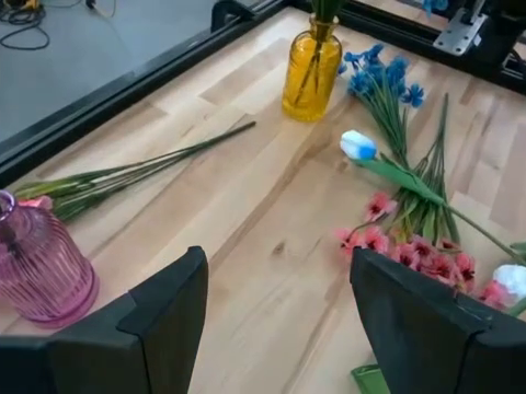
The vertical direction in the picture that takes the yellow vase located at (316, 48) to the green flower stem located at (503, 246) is down.
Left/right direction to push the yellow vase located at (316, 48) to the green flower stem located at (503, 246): right.
